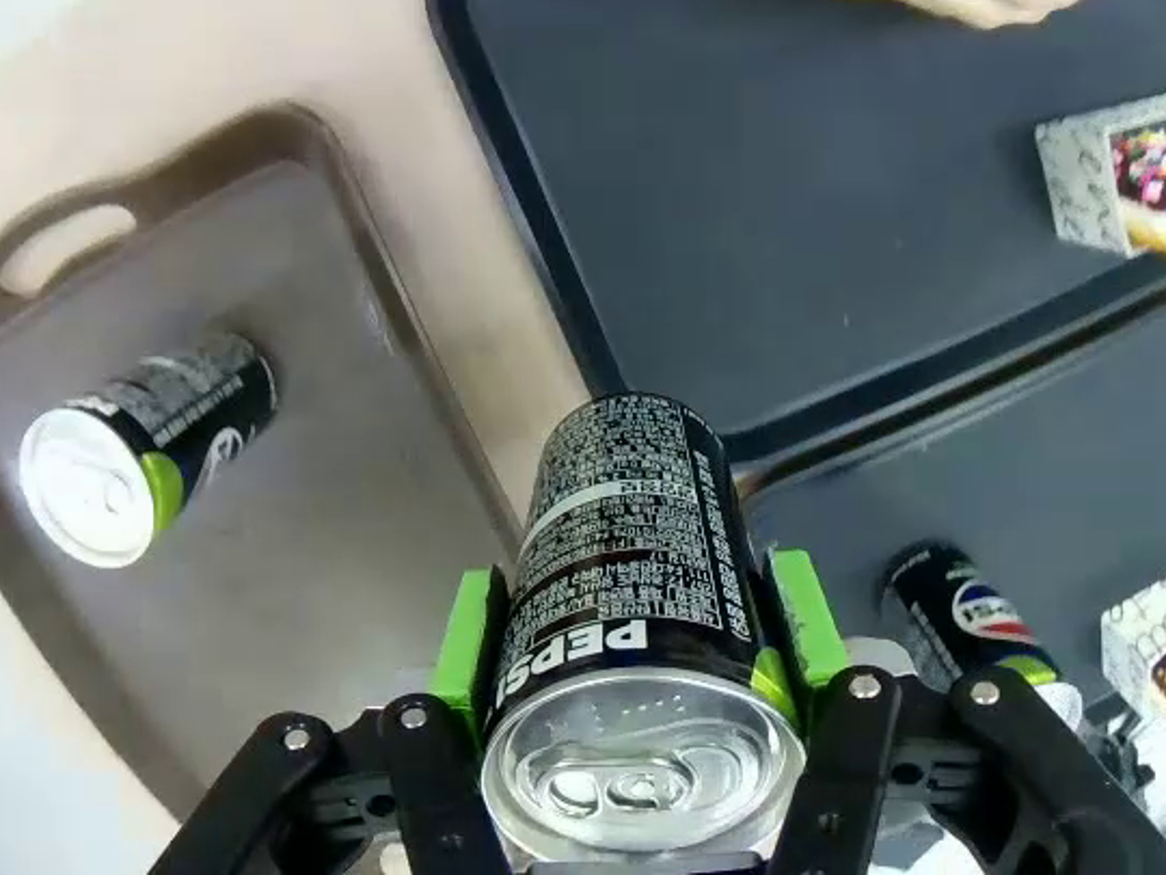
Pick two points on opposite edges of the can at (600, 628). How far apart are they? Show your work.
Physical size ≈ 4.1 cm
Endpoints: (506, 628), (765, 628)
Size in the image = 765 - 506 = 259 px
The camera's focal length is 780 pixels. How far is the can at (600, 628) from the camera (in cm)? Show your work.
Depth = focal length * physical size / size in the image = 780 * 4.1 / 259 = 12.3 cm
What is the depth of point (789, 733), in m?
0.101
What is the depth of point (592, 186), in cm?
29.1
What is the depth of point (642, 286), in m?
0.304
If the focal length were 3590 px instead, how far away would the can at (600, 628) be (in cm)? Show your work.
Depth = focal length * physical size / size in the image = 3590 * 4.1 / 259 = 56.8 cm
